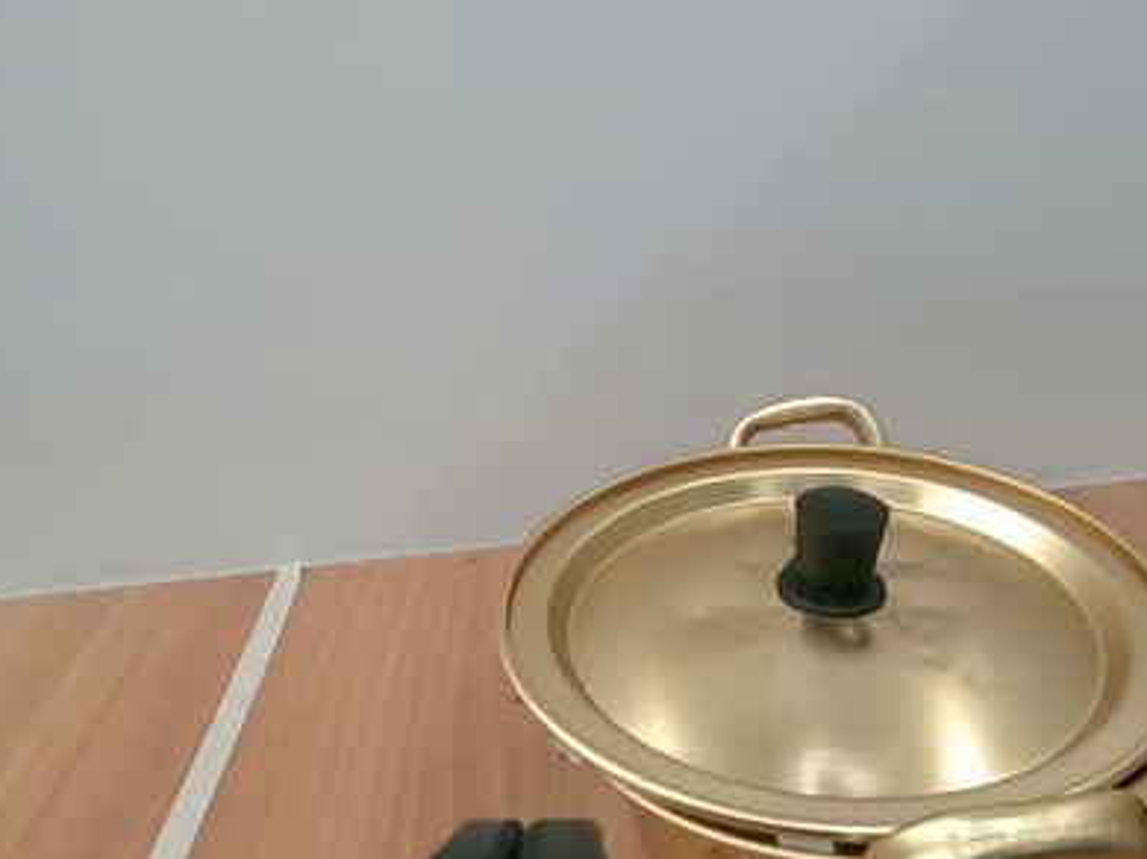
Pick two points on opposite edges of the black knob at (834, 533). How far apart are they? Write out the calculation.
Real size ~ 3.3 cm
Endpoints: (831, 619), (836, 487)
Size in pixels = sqrt((836 - 831)**2 + (619 - 487)**2) = 132 px
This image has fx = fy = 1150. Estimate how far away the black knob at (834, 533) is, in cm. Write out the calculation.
Distance = focal length * real size / size in pixels = 1150 * 3.3 / 132 = 28.8 cm
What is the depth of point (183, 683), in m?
0.431
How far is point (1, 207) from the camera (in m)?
0.419
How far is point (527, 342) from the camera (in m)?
0.459
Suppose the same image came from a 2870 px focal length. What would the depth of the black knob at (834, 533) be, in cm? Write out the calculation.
Distance = focal length * real size / size in pixels = 2870 * 3.3 / 132 = 71.8 cm
